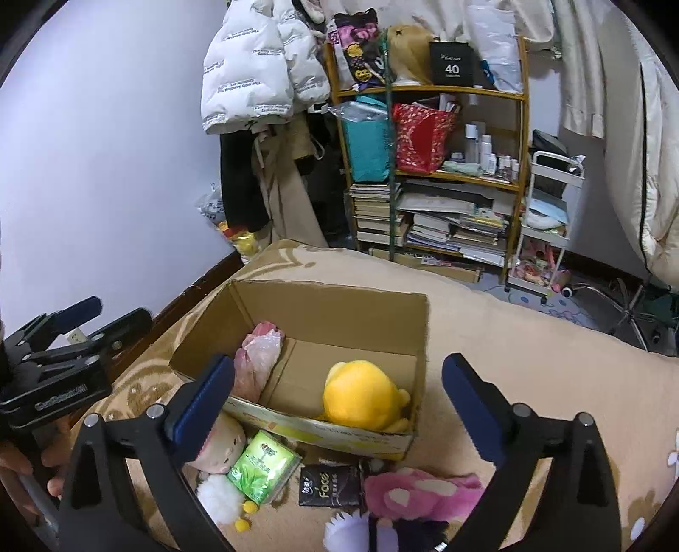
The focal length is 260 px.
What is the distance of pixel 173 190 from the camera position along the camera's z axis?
0.94 meters

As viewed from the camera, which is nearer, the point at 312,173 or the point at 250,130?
the point at 250,130

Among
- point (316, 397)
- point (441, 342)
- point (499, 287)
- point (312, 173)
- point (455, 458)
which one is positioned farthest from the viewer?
point (312, 173)

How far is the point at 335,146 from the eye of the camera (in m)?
1.05

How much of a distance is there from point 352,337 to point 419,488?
0.20 metres

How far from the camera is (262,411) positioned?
187 mm

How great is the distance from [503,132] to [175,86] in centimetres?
140.7

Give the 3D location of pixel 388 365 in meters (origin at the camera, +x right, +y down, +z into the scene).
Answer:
(0.063, 0.106, 0.314)

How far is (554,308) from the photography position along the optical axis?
795 millimetres

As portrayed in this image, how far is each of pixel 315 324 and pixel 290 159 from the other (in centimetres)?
85.7

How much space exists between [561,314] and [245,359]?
1.11m

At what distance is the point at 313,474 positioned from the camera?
0.694 ft

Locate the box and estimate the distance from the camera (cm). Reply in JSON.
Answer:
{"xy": [340, 297], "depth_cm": 28.4}

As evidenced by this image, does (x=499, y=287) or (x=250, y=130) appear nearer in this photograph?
(x=250, y=130)

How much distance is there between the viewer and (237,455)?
23.1 centimetres

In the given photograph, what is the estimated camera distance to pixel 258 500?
18.6 cm

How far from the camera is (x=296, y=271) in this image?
1.700 ft

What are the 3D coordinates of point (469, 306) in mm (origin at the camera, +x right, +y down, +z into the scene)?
(207, 39, 377)
